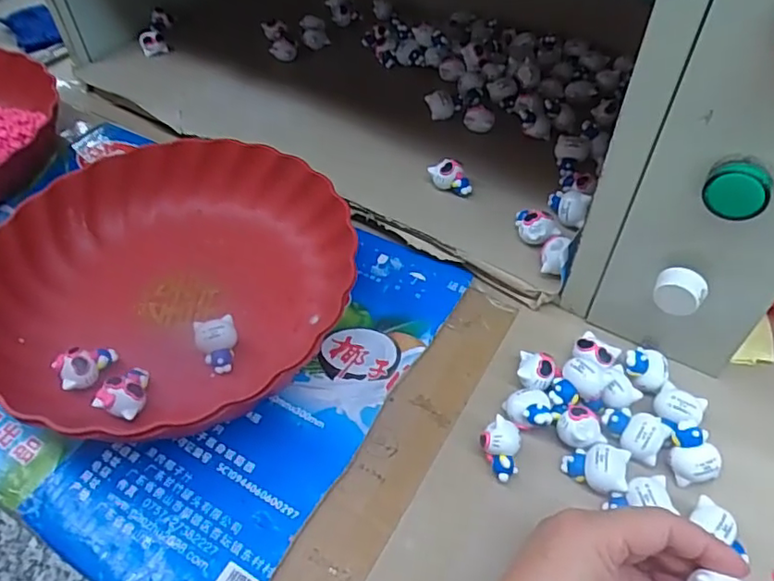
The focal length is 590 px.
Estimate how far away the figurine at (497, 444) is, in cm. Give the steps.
Edges: (492, 420), (517, 473)
True size: about 3.3 cm
Size in pixels = sqrt((517 - 492)^2 + (473 - 420)^2) = 59 px
Depth = focal length * true size / size in pixels = 590 * 3.3 / 59 = 33.0 cm
